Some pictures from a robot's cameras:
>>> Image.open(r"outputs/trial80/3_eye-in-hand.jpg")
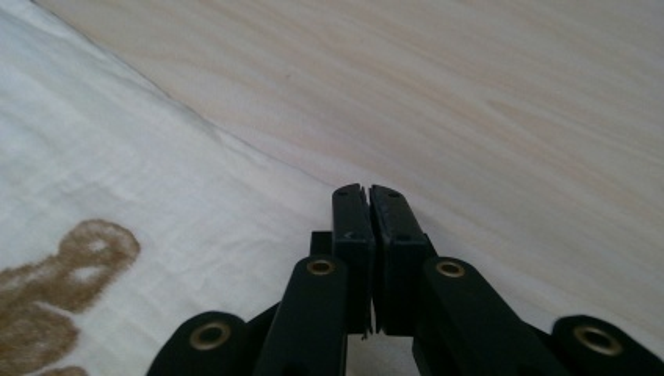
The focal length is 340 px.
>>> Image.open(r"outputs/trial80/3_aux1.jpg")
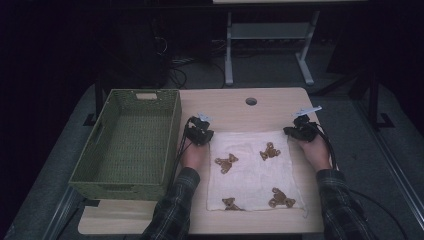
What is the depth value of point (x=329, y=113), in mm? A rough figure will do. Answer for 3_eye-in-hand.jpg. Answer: 143
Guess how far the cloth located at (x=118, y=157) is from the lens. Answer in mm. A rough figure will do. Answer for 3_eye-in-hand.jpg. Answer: 131
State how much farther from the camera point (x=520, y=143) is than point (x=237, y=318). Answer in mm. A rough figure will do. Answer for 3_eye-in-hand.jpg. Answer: 79
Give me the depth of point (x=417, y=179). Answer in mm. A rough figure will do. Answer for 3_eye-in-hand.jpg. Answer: 130
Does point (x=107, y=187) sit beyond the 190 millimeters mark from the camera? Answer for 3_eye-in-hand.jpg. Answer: No.
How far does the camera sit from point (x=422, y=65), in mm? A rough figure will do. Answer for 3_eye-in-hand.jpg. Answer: 157
